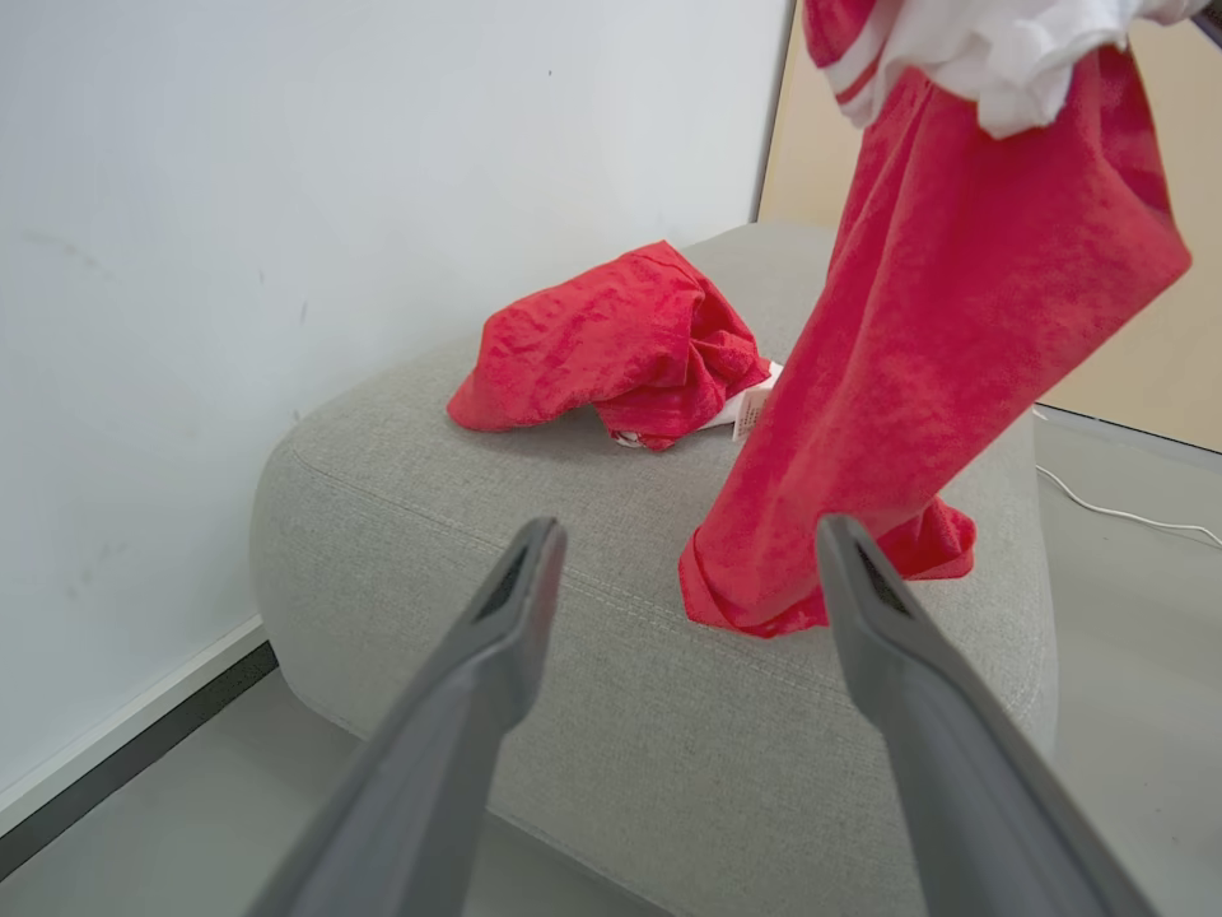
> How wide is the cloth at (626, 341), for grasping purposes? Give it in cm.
roughly 10.8 cm
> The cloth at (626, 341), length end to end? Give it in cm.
roughly 19.4 cm
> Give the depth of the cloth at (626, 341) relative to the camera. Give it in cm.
roughly 37.3 cm
